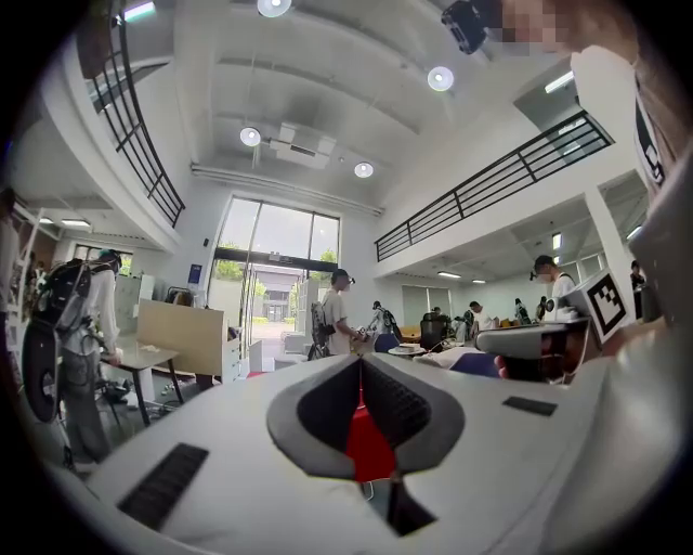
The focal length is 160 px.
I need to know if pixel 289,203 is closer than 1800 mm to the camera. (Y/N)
N.
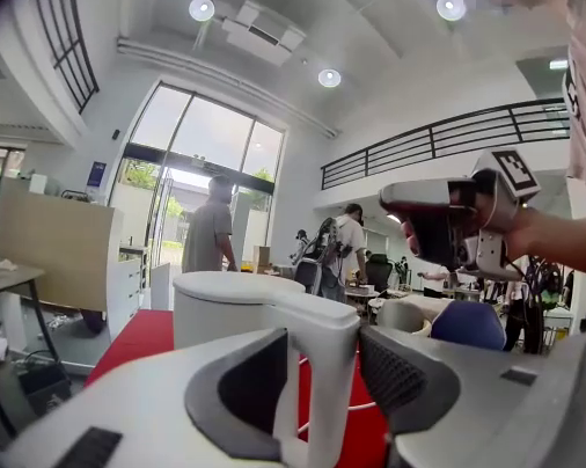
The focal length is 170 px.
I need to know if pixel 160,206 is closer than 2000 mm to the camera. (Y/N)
N.
